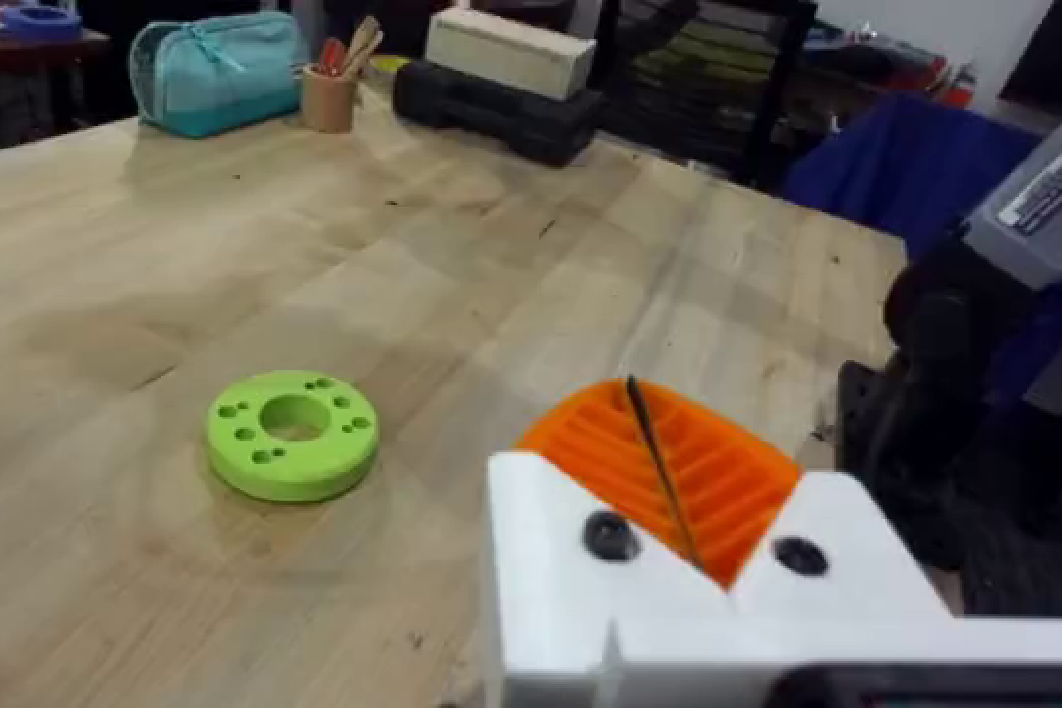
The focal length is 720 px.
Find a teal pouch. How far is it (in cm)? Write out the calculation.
Position in the image: (213, 65)
Edge pixels: (132, 84), (294, 68)
Span in the image = √((294 − 132)² + (84 − 68)²) = 163 px
Real span ≈ 17.4 cm
Distance from the camera = focal length × real span ÷ span in the image = 720 × 17.4 ÷ 163 = 76.9 cm
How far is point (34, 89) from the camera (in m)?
2.402
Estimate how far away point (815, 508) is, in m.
0.122
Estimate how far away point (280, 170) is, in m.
0.683
